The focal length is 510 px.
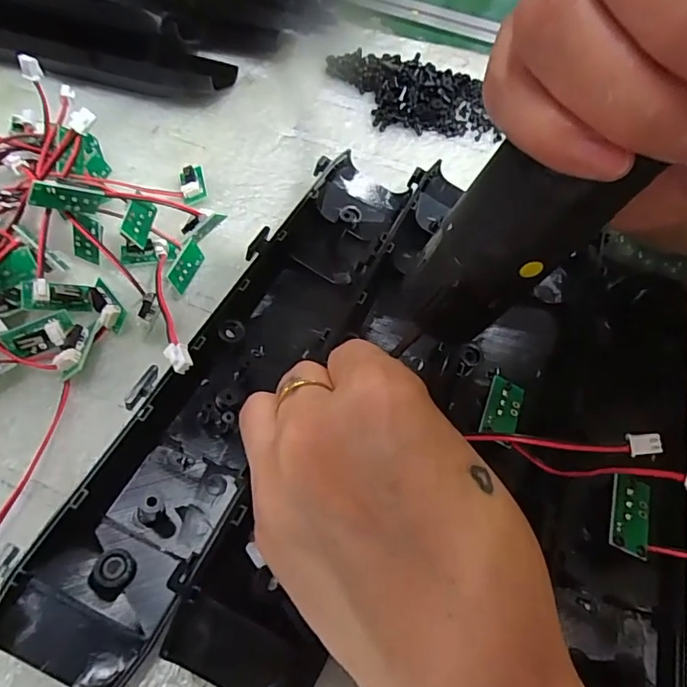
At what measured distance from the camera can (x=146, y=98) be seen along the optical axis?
0.36 metres

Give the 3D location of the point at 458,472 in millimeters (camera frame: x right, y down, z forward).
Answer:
(29, 33, 129)

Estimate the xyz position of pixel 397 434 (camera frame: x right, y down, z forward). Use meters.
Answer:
(0.014, 0.023, 0.127)

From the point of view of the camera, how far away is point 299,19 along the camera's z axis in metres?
0.37

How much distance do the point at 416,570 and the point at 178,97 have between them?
0.35m

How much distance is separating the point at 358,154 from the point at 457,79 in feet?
0.39

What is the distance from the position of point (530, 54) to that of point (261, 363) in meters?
0.17

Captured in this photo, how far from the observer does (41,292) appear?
0.23 m

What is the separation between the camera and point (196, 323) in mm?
253

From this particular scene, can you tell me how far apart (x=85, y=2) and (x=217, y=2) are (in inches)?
3.47

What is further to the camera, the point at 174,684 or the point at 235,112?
the point at 235,112

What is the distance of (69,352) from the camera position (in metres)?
0.22

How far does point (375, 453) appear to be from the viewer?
126 millimetres

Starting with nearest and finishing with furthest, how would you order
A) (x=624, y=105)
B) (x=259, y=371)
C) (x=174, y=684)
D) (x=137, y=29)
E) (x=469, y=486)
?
(x=624, y=105)
(x=469, y=486)
(x=174, y=684)
(x=259, y=371)
(x=137, y=29)

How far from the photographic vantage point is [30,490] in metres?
0.20

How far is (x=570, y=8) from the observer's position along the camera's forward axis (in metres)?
0.10

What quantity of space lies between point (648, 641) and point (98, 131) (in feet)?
1.30

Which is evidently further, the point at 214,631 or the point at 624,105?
the point at 214,631

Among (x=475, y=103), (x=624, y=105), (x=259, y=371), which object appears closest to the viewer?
(x=624, y=105)

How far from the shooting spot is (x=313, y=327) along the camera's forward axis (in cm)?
25.2

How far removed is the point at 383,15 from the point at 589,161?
45.7 centimetres

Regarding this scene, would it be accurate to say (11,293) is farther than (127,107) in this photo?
No

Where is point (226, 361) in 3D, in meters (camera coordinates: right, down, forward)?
(-0.055, 0.008, 0.238)
